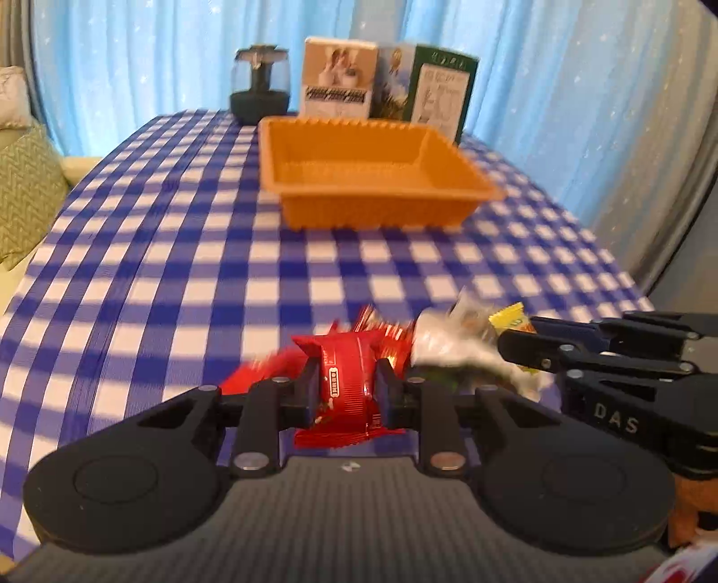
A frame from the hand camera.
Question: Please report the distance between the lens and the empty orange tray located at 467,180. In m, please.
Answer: 0.411

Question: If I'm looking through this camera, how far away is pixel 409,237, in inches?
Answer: 14.7

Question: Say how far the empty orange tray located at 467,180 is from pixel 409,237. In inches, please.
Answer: 5.1

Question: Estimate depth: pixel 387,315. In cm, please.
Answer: 28.6

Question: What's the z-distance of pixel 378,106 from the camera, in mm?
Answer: 622

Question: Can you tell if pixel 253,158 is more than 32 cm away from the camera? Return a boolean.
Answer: true

